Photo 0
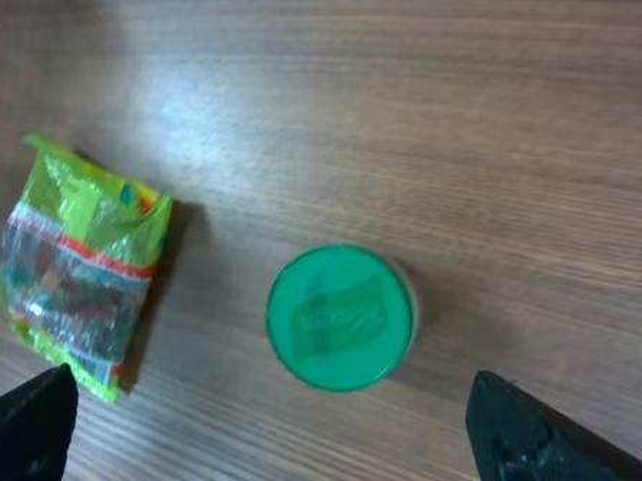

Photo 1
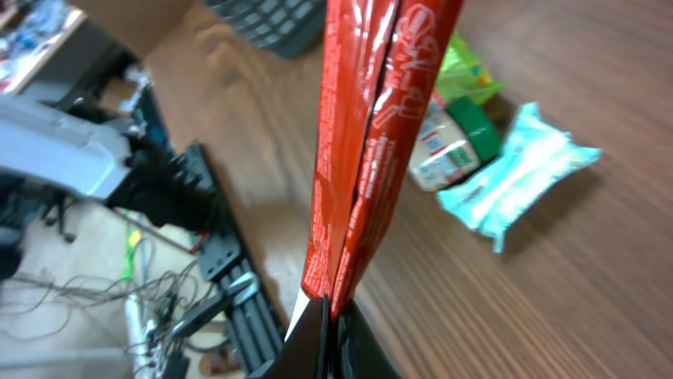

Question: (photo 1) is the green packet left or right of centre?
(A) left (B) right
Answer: (B)

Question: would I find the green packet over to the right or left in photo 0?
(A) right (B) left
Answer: (B)

